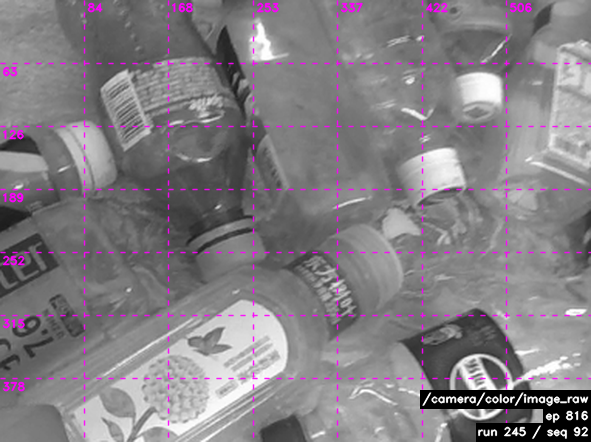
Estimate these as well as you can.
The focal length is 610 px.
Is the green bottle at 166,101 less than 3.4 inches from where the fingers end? no
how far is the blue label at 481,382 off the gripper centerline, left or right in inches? It comes to 1.9 inches to the right.
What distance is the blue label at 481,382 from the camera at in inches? The camera is 9.9 inches from the blue label at 481,382.
